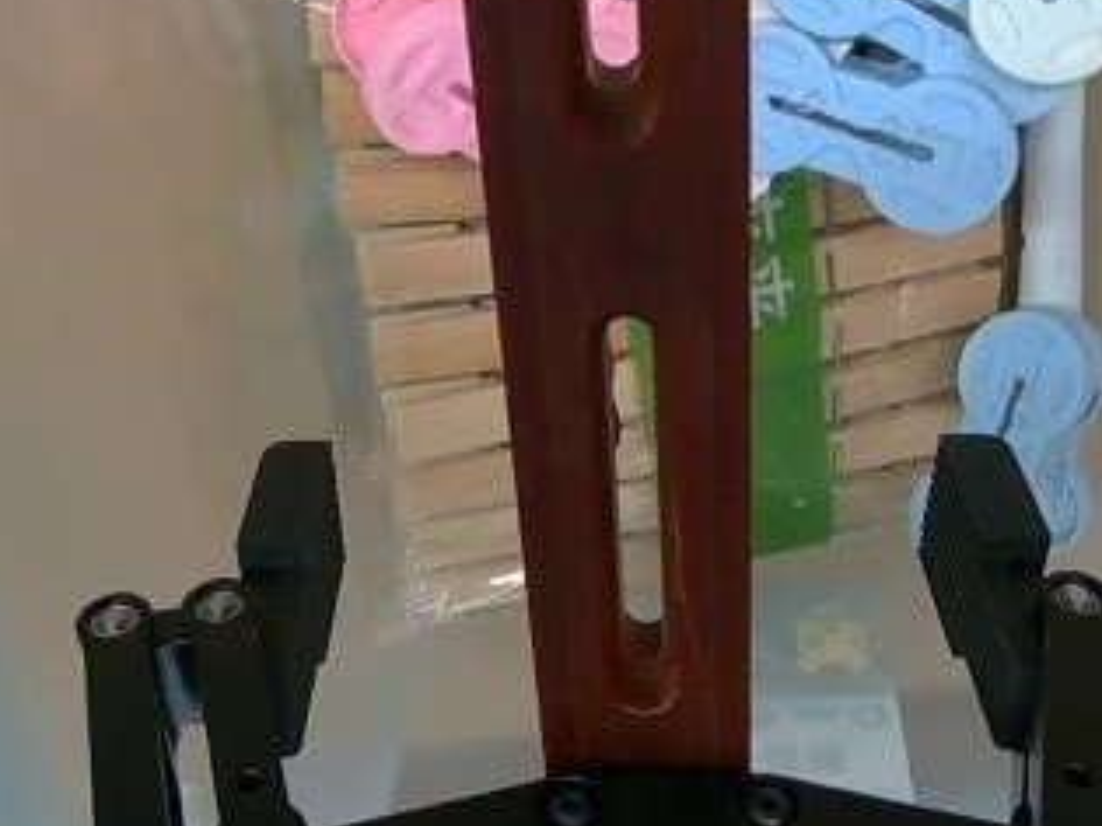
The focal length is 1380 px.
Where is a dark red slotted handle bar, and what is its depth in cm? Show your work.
Pixel: (610, 190)
Edges: (480, 135), (746, 132)
Apparent size = sqrt((746 - 480)^2 + (135 - 132)^2) = 266 px
True size ≈ 2.0 cm
Depth = focal length * true size / apparent size = 1380 * 2.0 / 266 = 10.4 cm
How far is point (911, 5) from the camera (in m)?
0.214
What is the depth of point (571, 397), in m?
0.113
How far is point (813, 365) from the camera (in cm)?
26.3
